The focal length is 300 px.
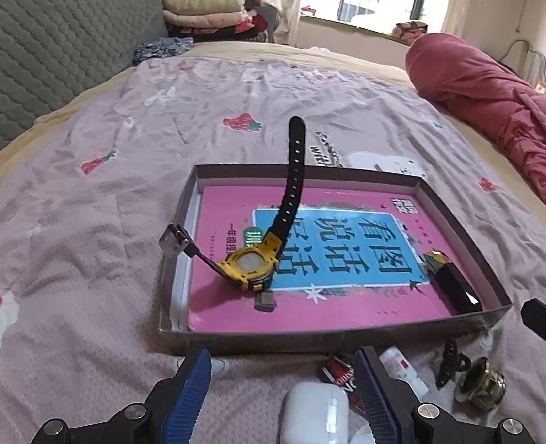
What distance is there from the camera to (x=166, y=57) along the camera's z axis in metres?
1.14

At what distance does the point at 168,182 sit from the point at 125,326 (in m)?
0.20

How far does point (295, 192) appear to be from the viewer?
23.7cm

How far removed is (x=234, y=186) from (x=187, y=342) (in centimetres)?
22.3

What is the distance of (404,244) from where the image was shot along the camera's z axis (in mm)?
306

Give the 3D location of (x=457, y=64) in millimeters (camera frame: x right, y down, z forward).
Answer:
(604, -573, 780)

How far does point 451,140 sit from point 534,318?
0.63 metres

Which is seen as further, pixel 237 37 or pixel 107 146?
pixel 237 37

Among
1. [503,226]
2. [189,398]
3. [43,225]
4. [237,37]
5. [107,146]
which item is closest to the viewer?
[189,398]

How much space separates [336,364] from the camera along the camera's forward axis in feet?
0.66

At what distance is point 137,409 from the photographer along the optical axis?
6.7cm

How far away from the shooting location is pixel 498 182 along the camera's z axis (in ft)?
1.71

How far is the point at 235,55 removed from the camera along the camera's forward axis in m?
1.17

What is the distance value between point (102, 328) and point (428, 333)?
0.26m

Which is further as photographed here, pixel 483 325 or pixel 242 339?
pixel 483 325

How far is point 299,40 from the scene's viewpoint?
8.084 ft

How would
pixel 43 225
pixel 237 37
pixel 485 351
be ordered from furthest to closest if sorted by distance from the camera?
pixel 237 37, pixel 43 225, pixel 485 351

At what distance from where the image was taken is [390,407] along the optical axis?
7.1 centimetres

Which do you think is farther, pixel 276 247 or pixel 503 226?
pixel 503 226

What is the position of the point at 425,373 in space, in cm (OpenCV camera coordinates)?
(12.8, 12.1, 20.2)

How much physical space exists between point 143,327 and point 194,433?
0.298ft

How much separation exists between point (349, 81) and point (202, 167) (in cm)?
70.6

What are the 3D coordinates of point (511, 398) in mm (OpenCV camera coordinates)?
(217, 147, 170)
